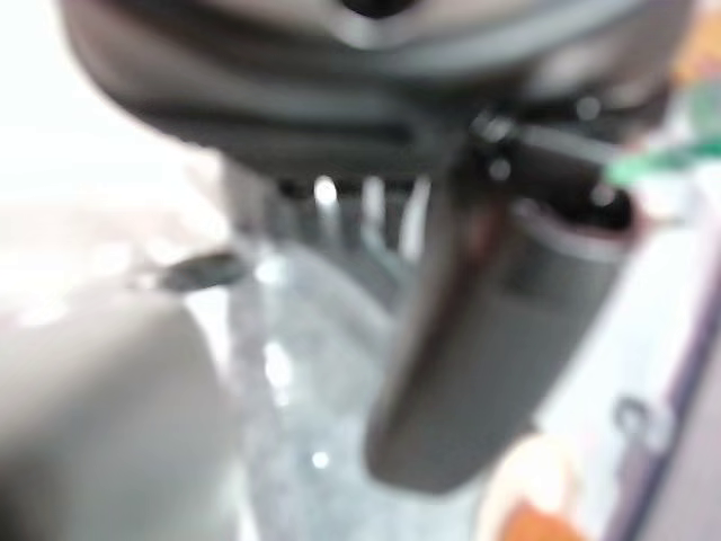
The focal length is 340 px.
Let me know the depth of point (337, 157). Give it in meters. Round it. It's roughly 0.06 meters from the lens.
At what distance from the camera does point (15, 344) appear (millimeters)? The camera is 98 millimeters from point (15, 344).
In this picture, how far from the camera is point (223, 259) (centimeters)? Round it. Maybe 55 centimeters.
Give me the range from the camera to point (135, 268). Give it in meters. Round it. About 0.50 meters from the camera.
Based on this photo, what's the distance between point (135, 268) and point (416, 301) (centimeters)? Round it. Looks like 56 centimeters.
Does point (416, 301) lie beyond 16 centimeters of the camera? no
